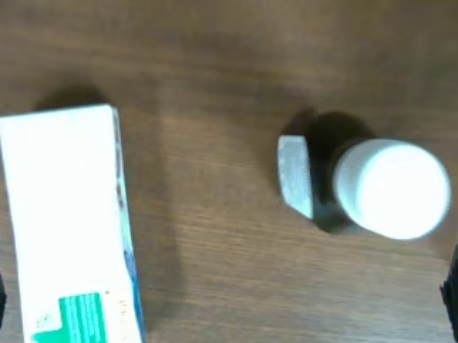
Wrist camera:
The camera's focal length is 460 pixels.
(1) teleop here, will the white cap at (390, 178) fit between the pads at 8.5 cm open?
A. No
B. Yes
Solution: B
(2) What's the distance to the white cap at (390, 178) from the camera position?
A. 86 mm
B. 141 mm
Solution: B
